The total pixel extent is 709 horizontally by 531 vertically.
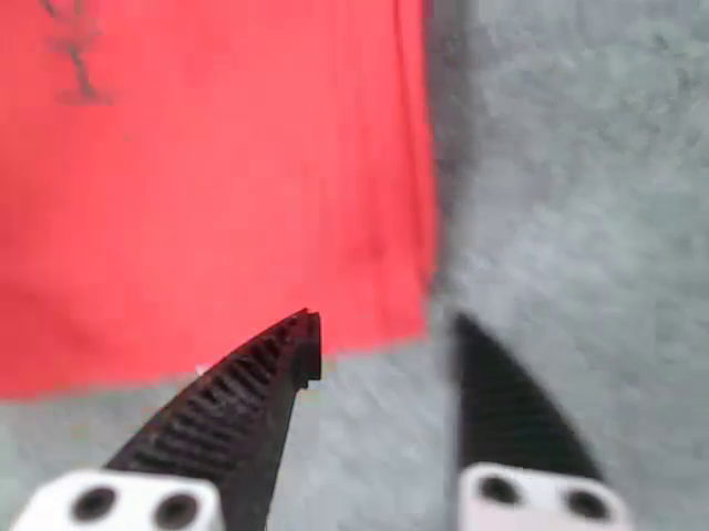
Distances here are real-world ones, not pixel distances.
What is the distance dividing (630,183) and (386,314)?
0.088m

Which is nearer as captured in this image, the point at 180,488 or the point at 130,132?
the point at 180,488

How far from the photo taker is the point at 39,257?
0.178 metres

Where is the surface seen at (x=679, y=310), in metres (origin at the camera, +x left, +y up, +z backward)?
(-0.111, -0.017, -0.170)

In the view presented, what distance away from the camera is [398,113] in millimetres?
151

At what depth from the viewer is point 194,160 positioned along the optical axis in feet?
0.529

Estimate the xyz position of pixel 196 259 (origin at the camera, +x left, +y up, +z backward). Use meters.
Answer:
(0.052, 0.000, -0.174)

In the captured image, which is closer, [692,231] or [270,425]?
[270,425]

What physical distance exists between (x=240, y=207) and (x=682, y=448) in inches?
7.33

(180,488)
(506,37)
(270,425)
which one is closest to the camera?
(180,488)

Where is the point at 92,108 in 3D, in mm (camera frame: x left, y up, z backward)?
(80, 47, -158)

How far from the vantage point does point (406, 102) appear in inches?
5.89

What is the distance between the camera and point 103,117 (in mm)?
158

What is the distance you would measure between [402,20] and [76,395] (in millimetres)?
182

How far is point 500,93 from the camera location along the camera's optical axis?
0.148 m

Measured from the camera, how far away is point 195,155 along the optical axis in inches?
6.31

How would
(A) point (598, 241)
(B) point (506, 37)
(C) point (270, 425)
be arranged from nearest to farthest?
(C) point (270, 425)
(B) point (506, 37)
(A) point (598, 241)

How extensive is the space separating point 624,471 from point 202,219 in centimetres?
18.5

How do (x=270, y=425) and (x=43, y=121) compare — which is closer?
(x=270, y=425)

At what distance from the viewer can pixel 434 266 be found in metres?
0.170

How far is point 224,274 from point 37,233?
0.217 ft

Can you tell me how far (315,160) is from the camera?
15.8 centimetres

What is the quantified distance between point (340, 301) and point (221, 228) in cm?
4.8
